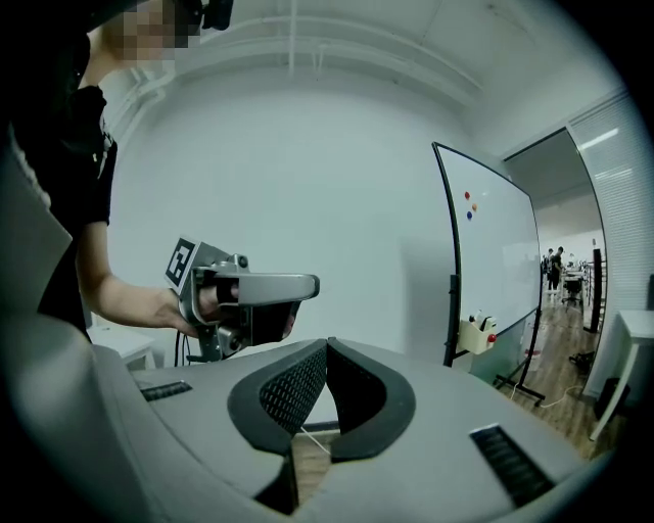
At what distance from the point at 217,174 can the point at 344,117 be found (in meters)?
1.014

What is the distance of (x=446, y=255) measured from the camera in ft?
3.161

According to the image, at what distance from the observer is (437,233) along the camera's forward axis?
96.8 cm

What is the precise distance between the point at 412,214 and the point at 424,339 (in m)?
0.869

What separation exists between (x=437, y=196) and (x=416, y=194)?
0.728 ft

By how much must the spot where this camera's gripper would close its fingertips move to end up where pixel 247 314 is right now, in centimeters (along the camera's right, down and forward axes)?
(-9.0, 1.2, 6.1)

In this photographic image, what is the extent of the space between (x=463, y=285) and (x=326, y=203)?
2.524 feet

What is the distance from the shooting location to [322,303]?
2.685 ft

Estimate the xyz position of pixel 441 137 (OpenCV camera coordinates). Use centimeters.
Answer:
(114.9, -124.1, 110.3)

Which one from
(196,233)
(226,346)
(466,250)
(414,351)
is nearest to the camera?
(226,346)

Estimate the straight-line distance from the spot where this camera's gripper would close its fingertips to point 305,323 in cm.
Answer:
75.9

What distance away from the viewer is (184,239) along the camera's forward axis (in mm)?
136

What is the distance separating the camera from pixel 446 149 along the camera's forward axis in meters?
0.481

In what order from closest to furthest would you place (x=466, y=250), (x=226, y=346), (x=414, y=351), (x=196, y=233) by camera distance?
(x=226, y=346)
(x=466, y=250)
(x=196, y=233)
(x=414, y=351)

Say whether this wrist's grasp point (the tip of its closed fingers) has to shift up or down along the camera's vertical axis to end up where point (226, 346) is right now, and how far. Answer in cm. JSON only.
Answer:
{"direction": "down", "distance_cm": 3.8}

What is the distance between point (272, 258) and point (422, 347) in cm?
114.4

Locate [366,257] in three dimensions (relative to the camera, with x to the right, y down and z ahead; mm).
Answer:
(219, -11, 873)

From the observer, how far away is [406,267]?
0.908m

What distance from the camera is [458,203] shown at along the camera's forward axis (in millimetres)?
461

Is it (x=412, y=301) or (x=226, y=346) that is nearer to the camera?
(x=226, y=346)

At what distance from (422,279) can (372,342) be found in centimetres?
51.7

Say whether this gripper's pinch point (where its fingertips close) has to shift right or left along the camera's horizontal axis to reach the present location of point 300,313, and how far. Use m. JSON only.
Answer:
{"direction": "left", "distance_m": 0.140}

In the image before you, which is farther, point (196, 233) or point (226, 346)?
point (196, 233)

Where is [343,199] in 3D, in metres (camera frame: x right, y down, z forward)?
(0.092, -0.359, 0.883)

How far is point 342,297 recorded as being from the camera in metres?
0.837

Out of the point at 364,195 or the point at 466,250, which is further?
the point at 364,195

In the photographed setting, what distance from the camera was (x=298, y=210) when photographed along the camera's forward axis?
840 mm
